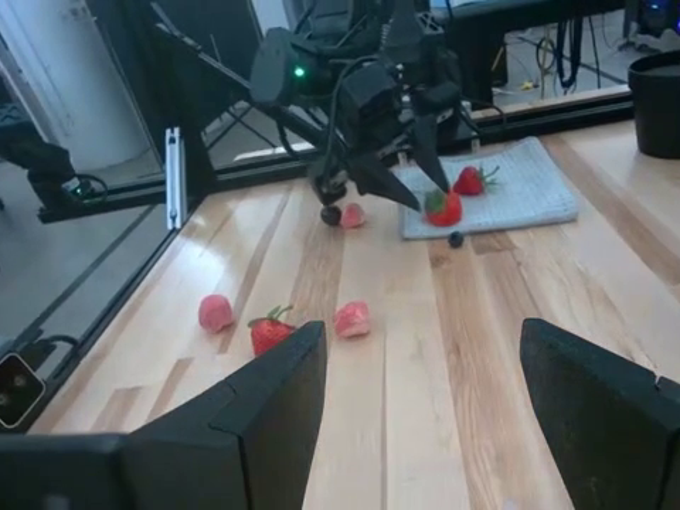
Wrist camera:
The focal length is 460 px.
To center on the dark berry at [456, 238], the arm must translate right.
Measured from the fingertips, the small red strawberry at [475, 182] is 43.0 cm away.
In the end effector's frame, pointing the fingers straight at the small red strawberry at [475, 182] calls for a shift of 9.5 cm to the right and 4.8 cm down.
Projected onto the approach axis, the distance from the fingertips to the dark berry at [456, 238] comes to 33.8 cm.
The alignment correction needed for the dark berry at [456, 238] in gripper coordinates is 6.4 cm to the right and 8.8 cm down.
